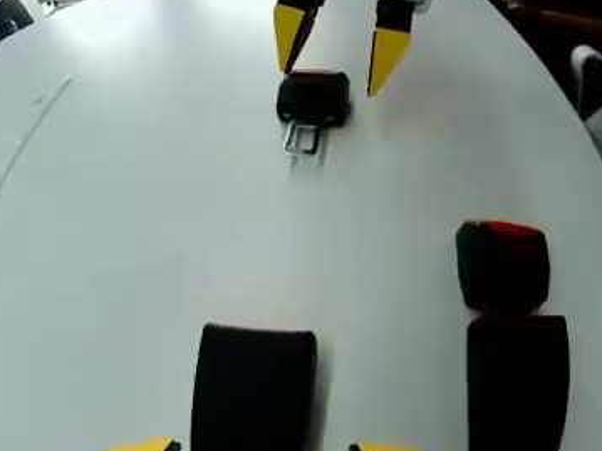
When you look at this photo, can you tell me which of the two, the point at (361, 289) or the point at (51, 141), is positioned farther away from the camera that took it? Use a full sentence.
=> Checking the point at (361, 289) against the point at (51, 141), the farther from the camera turns out to be the point at (51, 141).
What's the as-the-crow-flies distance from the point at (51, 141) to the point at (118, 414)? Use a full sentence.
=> Going straight from the point at (51, 141) to the point at (118, 414) covers 0.261 m.
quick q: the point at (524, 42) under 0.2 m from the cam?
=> no
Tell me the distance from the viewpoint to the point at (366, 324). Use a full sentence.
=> The camera sees the point at (366, 324) at a depth of 0.169 m.
